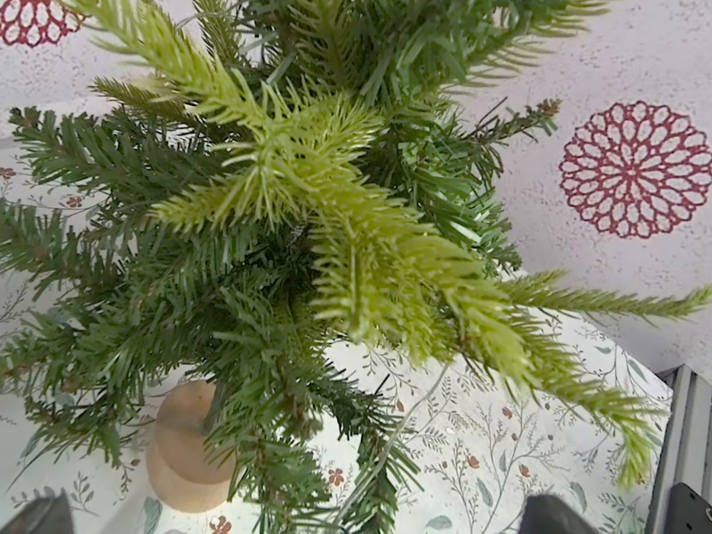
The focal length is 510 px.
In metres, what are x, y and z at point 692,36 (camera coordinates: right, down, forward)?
(0.384, -0.251, 0.612)

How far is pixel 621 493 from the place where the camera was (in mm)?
542

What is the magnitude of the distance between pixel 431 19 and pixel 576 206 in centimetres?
69.5

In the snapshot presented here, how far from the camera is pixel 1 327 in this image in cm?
39.5

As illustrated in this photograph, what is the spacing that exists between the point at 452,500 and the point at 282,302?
0.313 meters

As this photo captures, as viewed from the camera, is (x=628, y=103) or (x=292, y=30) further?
(x=628, y=103)

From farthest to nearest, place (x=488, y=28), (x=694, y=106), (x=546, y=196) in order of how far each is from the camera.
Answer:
(x=546, y=196)
(x=694, y=106)
(x=488, y=28)

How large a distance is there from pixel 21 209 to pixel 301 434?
15.8 cm

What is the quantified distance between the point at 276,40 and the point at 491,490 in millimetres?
427

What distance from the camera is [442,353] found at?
0.145 meters

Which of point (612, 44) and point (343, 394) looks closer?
point (343, 394)

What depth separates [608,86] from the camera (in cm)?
67.9

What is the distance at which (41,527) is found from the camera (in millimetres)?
82

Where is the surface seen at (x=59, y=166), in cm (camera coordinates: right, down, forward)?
(-13.4, -4.2, 21.5)

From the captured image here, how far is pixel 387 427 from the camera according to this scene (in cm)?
26.0

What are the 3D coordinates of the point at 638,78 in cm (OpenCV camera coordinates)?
(34.7, -22.2, 65.8)

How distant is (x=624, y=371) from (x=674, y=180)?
23.7 centimetres

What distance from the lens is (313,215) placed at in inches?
5.28

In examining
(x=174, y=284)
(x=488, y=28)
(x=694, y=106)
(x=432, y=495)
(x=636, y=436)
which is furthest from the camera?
(x=694, y=106)

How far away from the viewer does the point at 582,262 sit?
79.4cm

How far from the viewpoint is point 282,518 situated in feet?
0.664

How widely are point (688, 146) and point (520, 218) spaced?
0.762ft

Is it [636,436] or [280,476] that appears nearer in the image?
[636,436]
